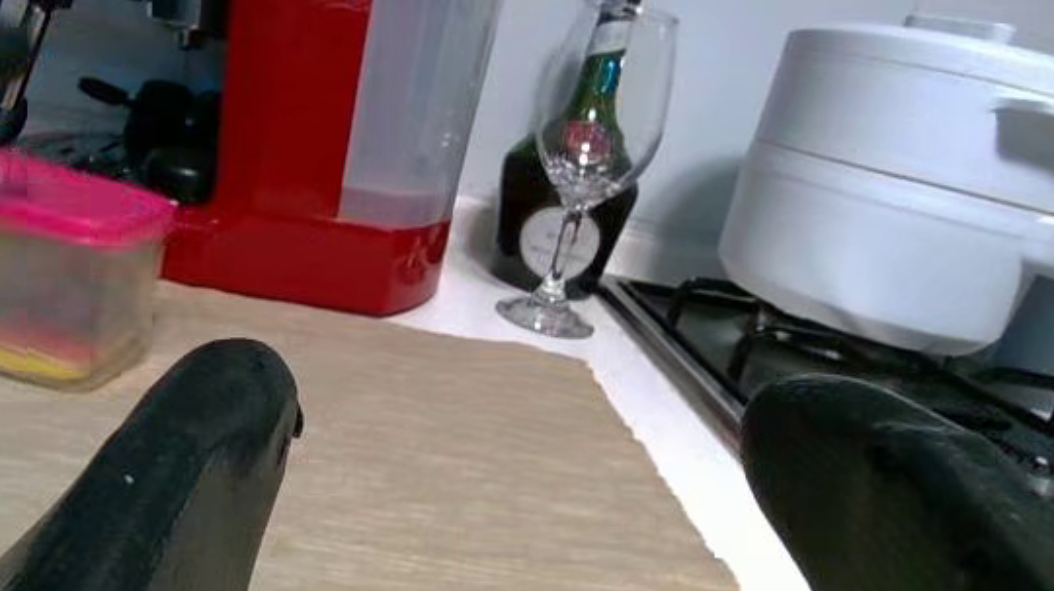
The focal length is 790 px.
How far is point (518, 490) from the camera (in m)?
0.298
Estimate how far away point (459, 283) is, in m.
0.570
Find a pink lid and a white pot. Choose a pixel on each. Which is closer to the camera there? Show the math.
Pink lid: pixel (16, 192), depth ≈ 28.7 cm
White pot: pixel (865, 252), depth ≈ 47.2 cm
Comparison: 28.7 < 47.2
Closer to the camera: pink lid
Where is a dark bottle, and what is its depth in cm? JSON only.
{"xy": [531, 213], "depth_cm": 56.8}
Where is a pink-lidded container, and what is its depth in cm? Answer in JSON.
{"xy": [20, 262], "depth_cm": 28.4}
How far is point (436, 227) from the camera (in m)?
0.479
